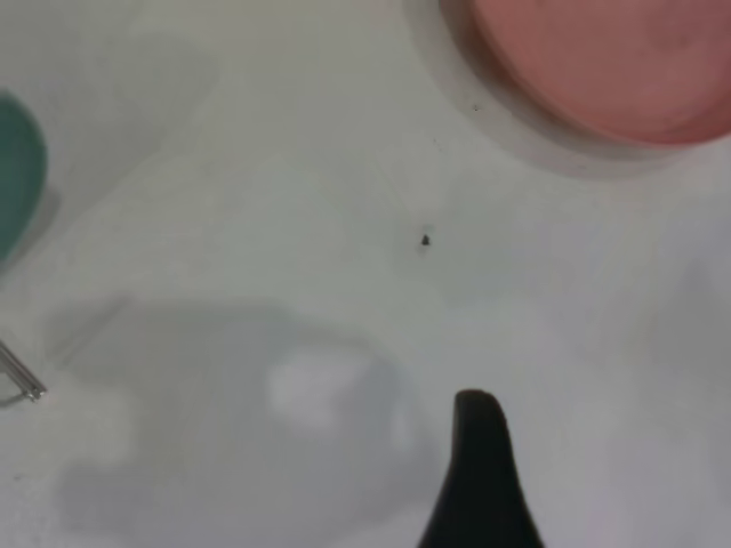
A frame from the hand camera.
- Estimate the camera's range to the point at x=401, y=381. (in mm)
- 312 mm
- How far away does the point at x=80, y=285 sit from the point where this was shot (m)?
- 0.278 m
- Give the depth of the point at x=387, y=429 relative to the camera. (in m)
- 0.308 m
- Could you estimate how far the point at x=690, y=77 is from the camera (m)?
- 0.376 m
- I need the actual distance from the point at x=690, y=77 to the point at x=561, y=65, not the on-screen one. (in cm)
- 7.8 cm
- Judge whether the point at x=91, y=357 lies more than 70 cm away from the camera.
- no
